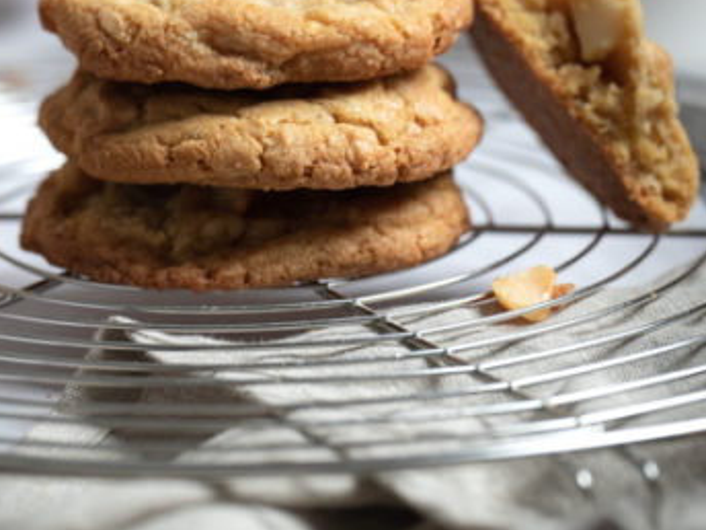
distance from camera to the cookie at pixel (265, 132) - 55.4cm
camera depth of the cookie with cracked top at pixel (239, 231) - 57.6cm
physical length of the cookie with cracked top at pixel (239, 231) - 9.1cm
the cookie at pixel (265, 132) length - 8.7cm
